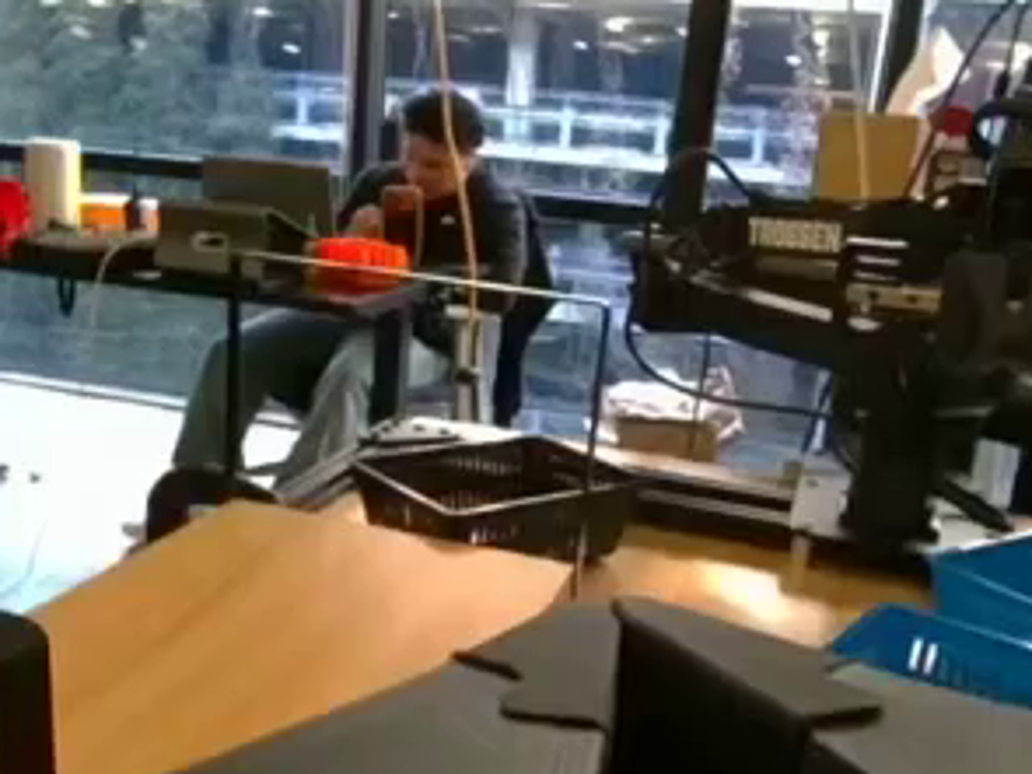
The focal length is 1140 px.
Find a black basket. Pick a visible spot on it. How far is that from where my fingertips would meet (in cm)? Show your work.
Where the fingertips would meet: pixel (610, 659), depth ≈ 11.0 cm
Black basket: pixel (470, 478), depth ≈ 80.3 cm
Ahead = object depth - fingertip depth = 80.3 - 11.0 = 69.3 cm
Right of the fingertips ≈ -3.5 cm
Down from the fingertips ≈ -0.7 cm
Total distance = √(ahead² + right² + down²) = √(69.3² + (-3.5)² + (-0.7)²) = 69.4 cm
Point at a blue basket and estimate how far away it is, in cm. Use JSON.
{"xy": [904, 642], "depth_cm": 54.0}
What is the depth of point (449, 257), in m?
2.107
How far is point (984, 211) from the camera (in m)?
0.667
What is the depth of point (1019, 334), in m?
0.623
